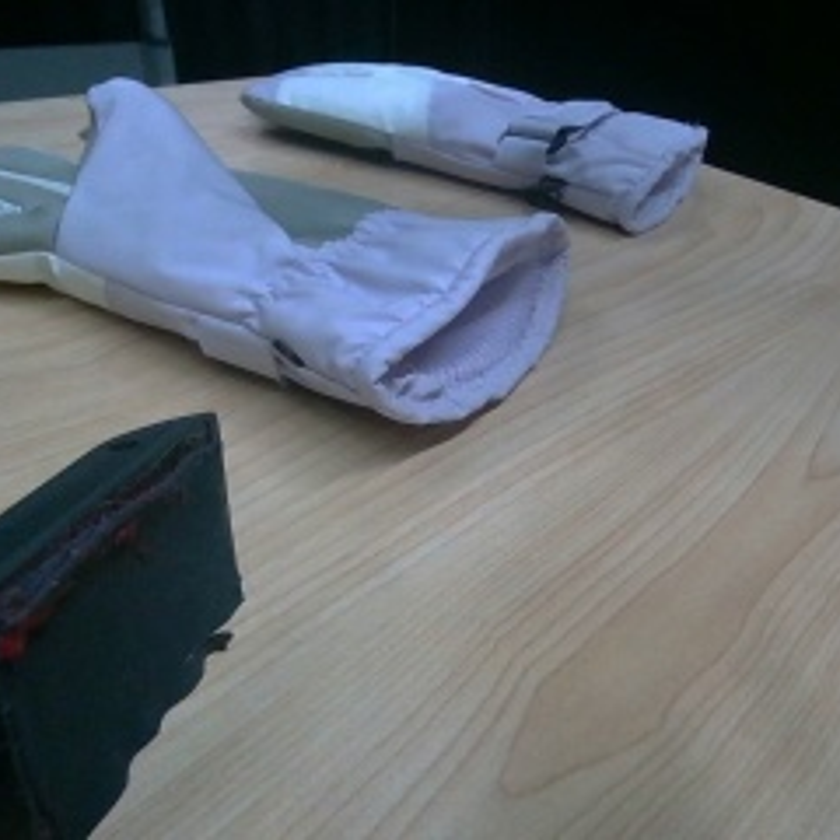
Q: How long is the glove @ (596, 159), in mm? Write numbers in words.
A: two hundred thirty millimetres
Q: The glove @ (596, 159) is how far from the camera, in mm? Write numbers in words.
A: three hundred forty-nine millimetres
